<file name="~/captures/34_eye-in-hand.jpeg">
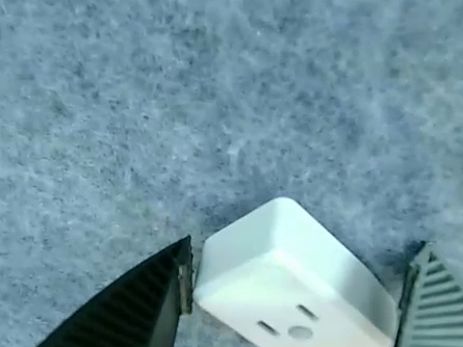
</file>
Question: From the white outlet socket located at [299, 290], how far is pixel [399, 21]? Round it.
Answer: Around 0.06 m, point to point.

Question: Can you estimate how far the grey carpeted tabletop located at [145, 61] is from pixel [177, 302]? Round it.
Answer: Roughly 0.06 m.

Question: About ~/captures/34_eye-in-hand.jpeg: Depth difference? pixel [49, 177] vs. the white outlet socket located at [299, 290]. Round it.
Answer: Pixel [49, 177] sits 0.03 m further back.

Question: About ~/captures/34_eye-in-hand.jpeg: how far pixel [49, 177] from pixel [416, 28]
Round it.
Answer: Roughly 0.10 m in a straight line.

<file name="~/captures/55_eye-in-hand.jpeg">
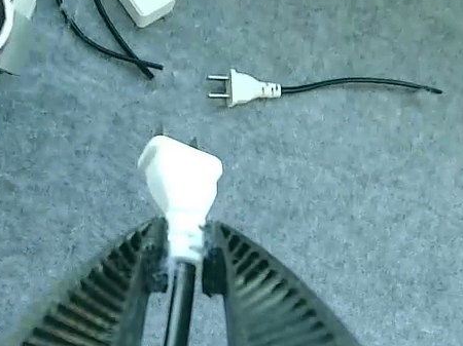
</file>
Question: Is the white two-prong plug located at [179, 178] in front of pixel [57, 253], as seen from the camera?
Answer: Yes.

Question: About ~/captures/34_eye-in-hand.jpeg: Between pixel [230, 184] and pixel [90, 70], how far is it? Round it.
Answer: Estimated: 0.04 m.

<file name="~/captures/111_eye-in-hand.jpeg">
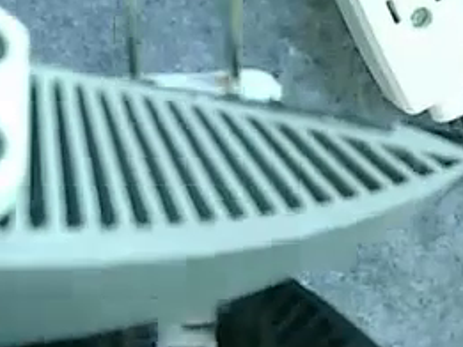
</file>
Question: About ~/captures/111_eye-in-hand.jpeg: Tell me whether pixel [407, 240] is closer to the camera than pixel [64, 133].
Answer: No.

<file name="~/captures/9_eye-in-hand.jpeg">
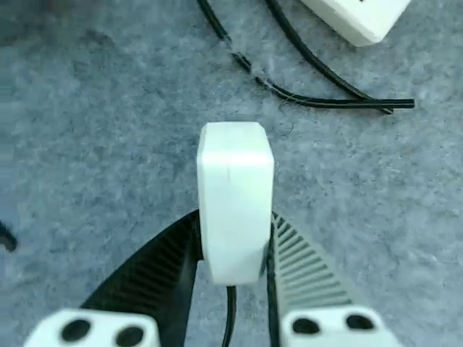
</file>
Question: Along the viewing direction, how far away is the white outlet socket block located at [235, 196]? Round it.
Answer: That's 0.10 m.

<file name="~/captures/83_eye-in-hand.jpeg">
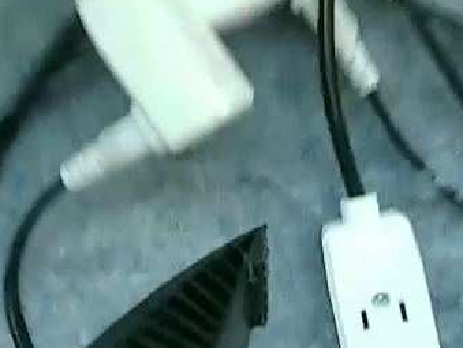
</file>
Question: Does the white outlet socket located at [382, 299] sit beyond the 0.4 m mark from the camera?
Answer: No.

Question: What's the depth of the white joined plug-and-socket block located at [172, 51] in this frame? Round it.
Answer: Somewhere near 0.15 m.

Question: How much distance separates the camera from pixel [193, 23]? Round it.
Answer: Approximately 0.16 m.

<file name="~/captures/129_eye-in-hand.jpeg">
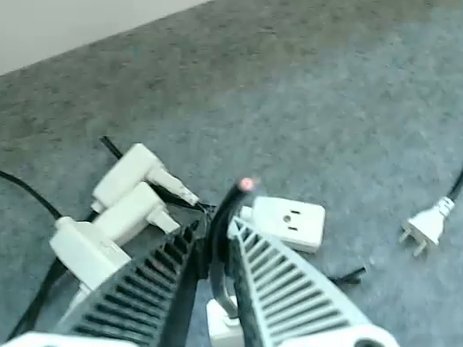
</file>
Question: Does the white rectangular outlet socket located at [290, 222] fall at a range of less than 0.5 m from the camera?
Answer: Yes.

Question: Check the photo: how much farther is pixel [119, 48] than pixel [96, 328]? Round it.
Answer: 0.26 m behind.

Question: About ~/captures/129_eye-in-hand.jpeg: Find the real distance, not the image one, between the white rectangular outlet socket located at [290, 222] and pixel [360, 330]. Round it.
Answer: That's roughly 0.18 m.

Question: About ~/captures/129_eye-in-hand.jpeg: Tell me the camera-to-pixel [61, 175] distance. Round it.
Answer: Approximately 0.30 m.

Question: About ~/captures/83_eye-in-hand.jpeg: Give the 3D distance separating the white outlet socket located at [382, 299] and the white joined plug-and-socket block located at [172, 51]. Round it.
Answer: Looks like 0.09 m.

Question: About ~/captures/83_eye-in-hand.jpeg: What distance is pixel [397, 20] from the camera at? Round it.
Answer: It's about 0.19 m away.

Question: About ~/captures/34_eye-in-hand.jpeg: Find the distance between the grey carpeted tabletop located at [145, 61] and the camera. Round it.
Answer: 0.11 m.

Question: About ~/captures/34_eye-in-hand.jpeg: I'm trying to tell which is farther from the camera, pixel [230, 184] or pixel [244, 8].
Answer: Pixel [230, 184] is deeper.

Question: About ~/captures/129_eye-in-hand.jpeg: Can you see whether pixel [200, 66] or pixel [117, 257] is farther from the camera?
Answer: Pixel [200, 66] is more distant.

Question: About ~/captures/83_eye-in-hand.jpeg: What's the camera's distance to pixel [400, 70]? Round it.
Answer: It's about 0.19 m away.

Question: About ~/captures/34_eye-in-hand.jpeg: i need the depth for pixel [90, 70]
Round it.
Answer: Pixel [90, 70] sits about 0.11 m away.

